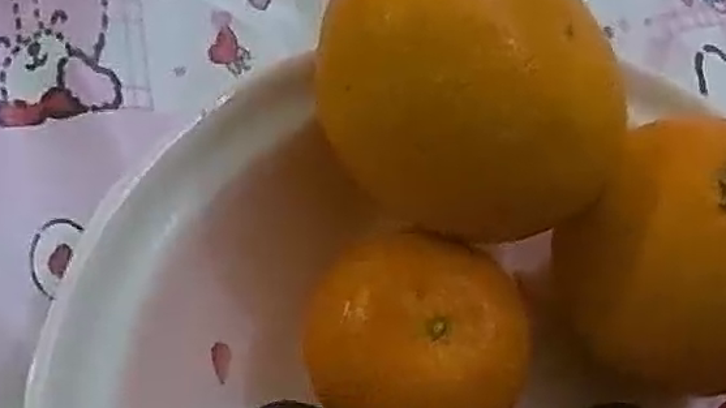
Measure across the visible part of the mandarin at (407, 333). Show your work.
Actual size ≈ 4.5 cm
Opposite edges: (316, 285), (522, 394)
Size in pixels = √((522 - 316)² + (394 - 285)²) = 233 px
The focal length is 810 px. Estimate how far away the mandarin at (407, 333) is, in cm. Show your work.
Distance = focal length × actual size / size in pixels = 810 × 4.5 / 233 = 15.6 cm
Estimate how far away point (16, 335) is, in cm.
15.2
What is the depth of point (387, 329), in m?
0.145
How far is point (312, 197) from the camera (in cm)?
17.2
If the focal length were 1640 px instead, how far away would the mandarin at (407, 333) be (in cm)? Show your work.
Distance = focal length × actual size / size in pixels = 1640 × 4.5 / 233 = 31.7 cm
